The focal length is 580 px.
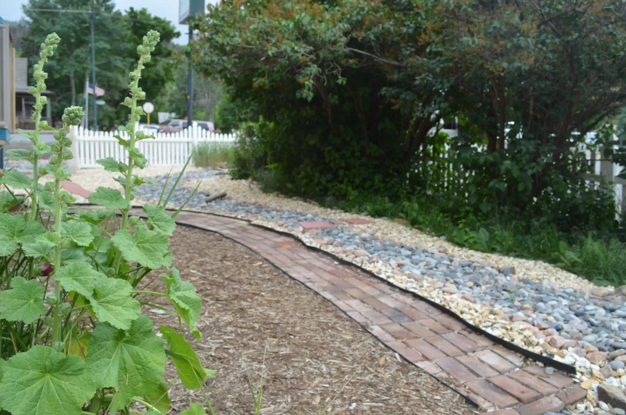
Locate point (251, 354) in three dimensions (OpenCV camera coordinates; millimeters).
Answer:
(-303, 722, 2865)

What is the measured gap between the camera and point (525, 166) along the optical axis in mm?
5407

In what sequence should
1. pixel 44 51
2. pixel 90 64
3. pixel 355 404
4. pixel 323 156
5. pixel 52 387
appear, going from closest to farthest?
pixel 52 387 < pixel 44 51 < pixel 355 404 < pixel 323 156 < pixel 90 64

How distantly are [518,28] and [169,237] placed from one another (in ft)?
11.9

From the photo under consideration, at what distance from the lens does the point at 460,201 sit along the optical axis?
20.4 ft

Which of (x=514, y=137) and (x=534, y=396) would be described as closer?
(x=534, y=396)

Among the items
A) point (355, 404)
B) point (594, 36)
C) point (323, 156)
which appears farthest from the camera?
point (323, 156)

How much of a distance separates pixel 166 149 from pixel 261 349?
12.2 meters

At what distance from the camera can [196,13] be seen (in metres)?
8.17

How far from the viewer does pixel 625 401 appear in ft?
8.24

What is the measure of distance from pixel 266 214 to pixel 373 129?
7.56ft

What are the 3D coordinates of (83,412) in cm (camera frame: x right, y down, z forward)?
(-54, 48, 138)

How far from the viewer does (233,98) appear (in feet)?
28.3

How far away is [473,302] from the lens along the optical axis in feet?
12.2

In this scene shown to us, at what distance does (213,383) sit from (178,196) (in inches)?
253

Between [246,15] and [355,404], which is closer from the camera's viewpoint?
[355,404]

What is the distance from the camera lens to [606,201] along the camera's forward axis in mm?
5586

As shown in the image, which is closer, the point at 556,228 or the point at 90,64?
the point at 556,228

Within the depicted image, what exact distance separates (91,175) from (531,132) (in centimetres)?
877

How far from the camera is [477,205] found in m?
6.08

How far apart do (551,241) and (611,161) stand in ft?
3.22

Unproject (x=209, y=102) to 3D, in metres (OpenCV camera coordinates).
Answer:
(-8.59, -8.71, 48.48)

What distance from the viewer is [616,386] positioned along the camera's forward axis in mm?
2677
